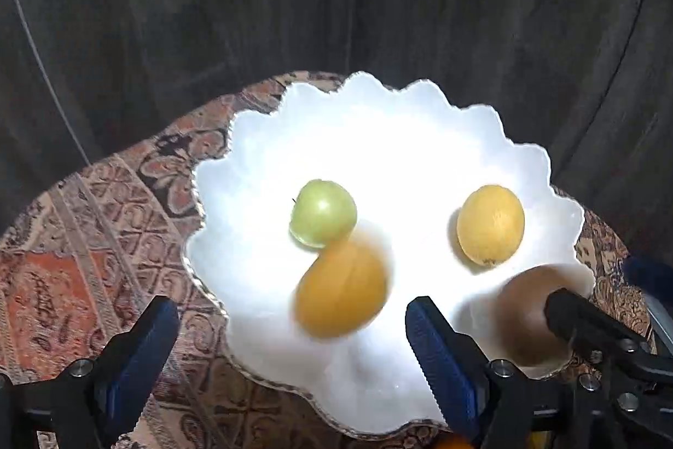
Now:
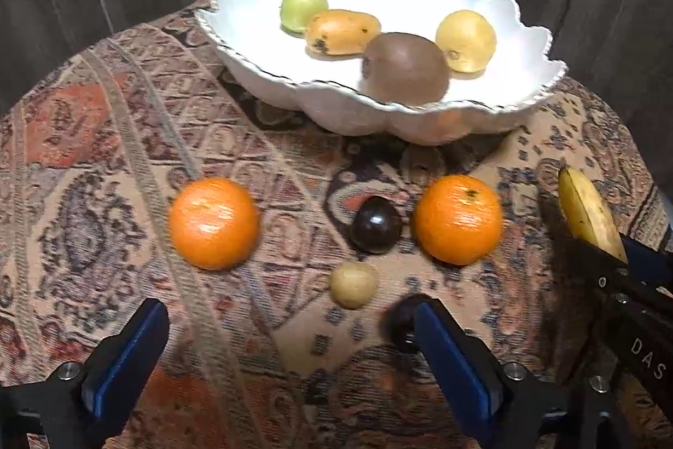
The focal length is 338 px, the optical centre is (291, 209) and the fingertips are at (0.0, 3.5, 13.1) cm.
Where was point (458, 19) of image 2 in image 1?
[488, 205]
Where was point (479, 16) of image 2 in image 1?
[511, 194]
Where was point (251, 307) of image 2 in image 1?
out of view
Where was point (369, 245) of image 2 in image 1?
out of view
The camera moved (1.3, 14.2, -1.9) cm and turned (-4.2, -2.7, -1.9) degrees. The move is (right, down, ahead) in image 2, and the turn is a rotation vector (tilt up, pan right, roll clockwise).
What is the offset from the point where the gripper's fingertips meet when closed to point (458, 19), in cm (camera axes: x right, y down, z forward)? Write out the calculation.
Same point in image 1: (488, 205)
Lens distortion: too large to triangulate
Depth by eye ~ 21.4 cm
Right of the camera ~ 13.3 cm
Down from the camera ~ -15.1 cm
Offset = (right, down, depth) - fingertips = (13.3, -15.1, 21.4) - (0.0, 3.5, 13.1) = (13.3, -18.6, 8.3) cm
Would closing now pinch that exact spot? no
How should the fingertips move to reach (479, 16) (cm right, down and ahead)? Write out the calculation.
Same point in image 1: (511, 194)
Lens distortion: too large to triangulate
Depth by eye ~ 21.3 cm
Right of the camera ~ 15.5 cm
Down from the camera ~ -15.9 cm
Offset = (right, down, depth) - fingertips = (15.5, -15.9, 21.3) - (0.0, 3.5, 13.1) = (15.5, -19.4, 8.2) cm
Would closing now pinch that exact spot? no
